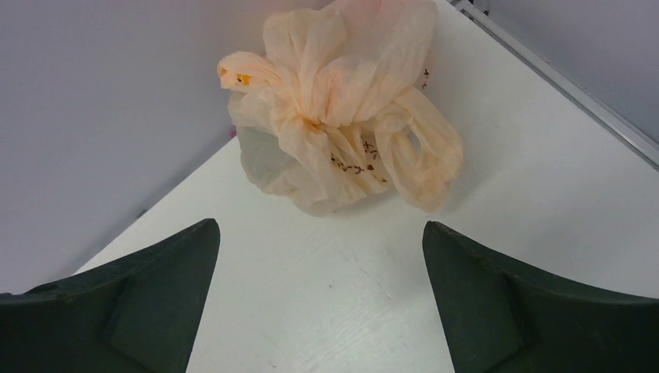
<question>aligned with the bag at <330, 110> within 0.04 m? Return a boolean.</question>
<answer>true</answer>
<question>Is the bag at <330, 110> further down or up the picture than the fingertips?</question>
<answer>up</answer>
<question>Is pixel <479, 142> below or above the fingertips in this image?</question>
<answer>above</answer>
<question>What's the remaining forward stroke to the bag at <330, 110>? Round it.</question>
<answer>11 cm</answer>
